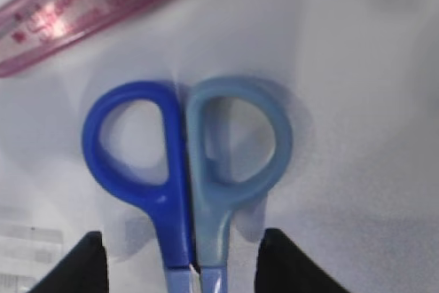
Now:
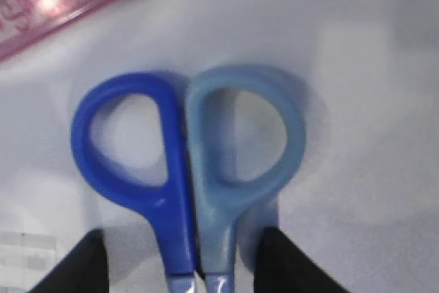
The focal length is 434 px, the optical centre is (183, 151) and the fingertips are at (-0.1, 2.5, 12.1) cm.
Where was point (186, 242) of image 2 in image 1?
[183, 237]
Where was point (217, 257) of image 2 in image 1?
[212, 252]
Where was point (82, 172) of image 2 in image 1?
[91, 170]
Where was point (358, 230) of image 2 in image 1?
[342, 229]
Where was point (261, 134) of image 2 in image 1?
[253, 139]
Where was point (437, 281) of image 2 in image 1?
[414, 279]
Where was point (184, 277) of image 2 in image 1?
[180, 270]
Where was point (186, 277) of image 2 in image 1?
[183, 270]
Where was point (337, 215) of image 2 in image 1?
[322, 215]
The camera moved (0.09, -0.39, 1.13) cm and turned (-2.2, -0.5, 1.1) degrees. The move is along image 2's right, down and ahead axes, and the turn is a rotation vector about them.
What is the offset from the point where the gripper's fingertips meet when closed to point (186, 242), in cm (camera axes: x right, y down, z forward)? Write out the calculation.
Same point in image 1: (183, 237)
Lens distortion: small
With the camera's turn undone = (183, 237) rotated by (2.2, 0.5, -1.1) degrees = (188, 220)
Parallax in y = 220 − 242 = -22 px
Pixels from centre = 220 − 151 = 69 px
Depth = (focal length × move down − pixels from centre × move ahead) / parallax = (434 × (-0.39) − 69 × 1.13) / (-22) = (-169.26 − 77.97) / (-22) = -247.23 / (-22) = 11.2 cm
Right of the camera = (x − centre x) × depth / focal length = (186 − 183) × 11.2 / 434 = 0.1 cm
Down from the camera = (y − centre y) × depth / focal length = (242 − 151) × 11.2 / 434 = 2.3 cm
Offset = (right, down, depth) − fingertips = (0.1, 2.3, 11.2) − (-0.1, 2.5, 12.1) = (0.2, -0.2, -0.9) cm
Is that point where the fingertips would close? yes
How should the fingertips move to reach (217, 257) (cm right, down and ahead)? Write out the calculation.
Same point in image 1: (212, 252)
Lens distortion: small
With the camera's turn undone = (212, 252) rotated by (2.2, 0.5, -1.1) degrees = (217, 234)
Parallax in y = 234 − 257 = -23 px
Pixels from centre = 234 − 151 = 83 px
Depth = (focal length × move down − pixels from centre × move ahead) / parallax = (434 × (-0.39) − 83 × 1.13) / (-23) = (-169.26 − 93.79) / (-23) = -263.05 / (-23) = 11.4 cm
Right of the camera = (x − centre x) × depth / focal length = (217 − 183) × 11.4 / 434 = 0.9 cm
Down from the camera = (y − centre y) × depth / focal length = (257 − 151) × 11.4 / 434 = 2.8 cm
Offset = (right, down, depth) − fingertips = (0.9, 2.8, 11.4) − (-0.1, 2.5, 12.1) = (1.0, 0.3, -0.7) cm
Is that point where the fingertips would close? yes
